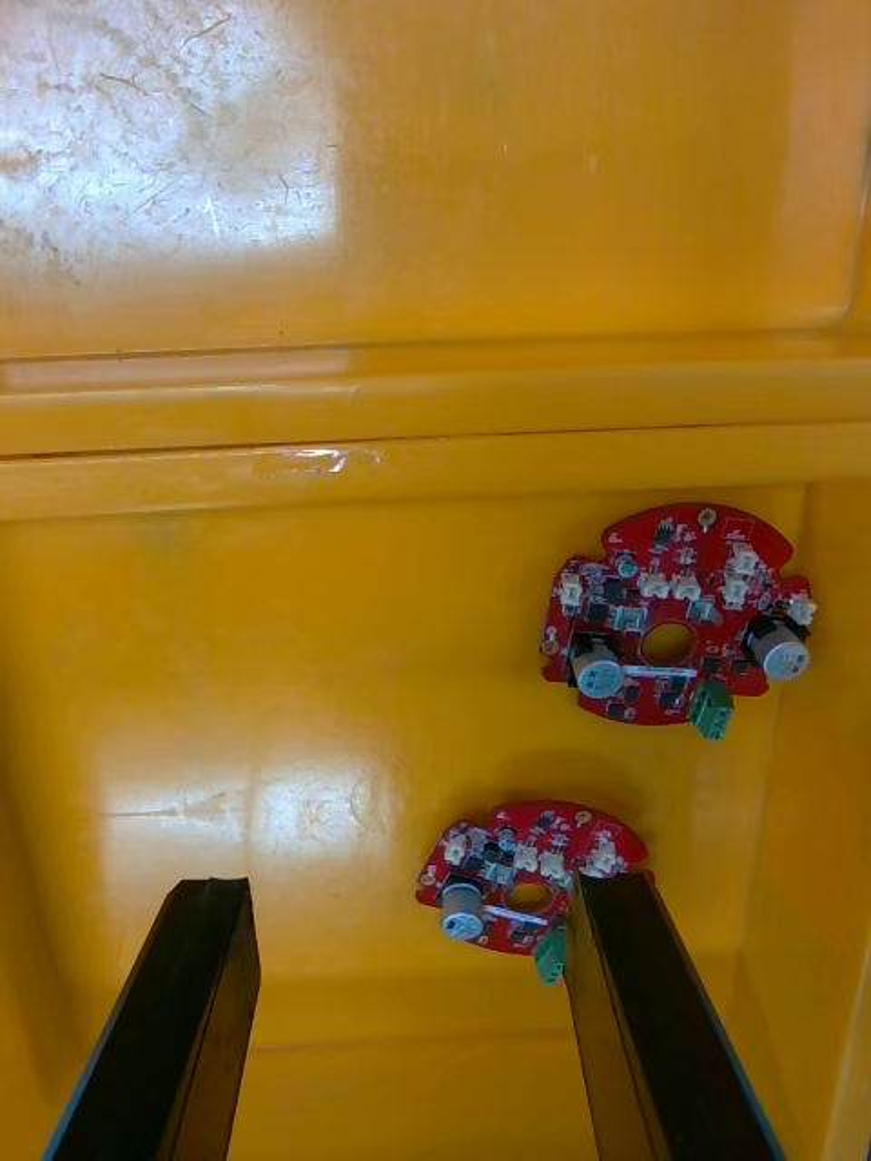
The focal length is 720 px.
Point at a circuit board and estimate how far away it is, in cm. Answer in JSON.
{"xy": [715, 574], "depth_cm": 24.0}
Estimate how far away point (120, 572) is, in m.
0.248
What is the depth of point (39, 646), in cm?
25.7
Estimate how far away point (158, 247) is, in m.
0.215
